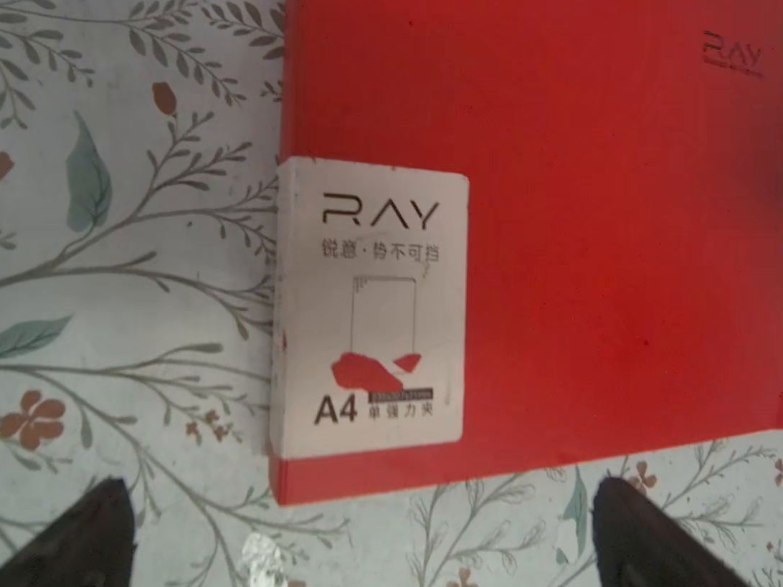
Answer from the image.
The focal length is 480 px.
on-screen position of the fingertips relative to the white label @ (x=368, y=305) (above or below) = below
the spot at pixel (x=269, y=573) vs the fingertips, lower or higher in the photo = lower
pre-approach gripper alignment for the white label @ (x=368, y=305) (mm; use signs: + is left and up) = [-1, 3]
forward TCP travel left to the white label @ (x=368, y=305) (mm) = 61
